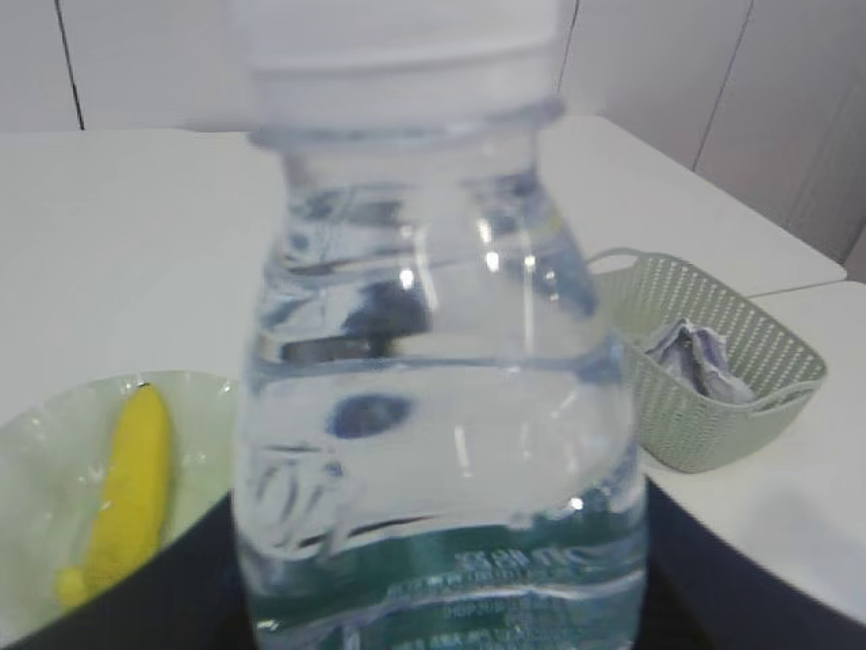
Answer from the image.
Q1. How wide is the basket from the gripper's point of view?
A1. about 20.1 centimetres

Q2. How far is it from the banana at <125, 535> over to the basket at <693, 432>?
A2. about 40.2 centimetres

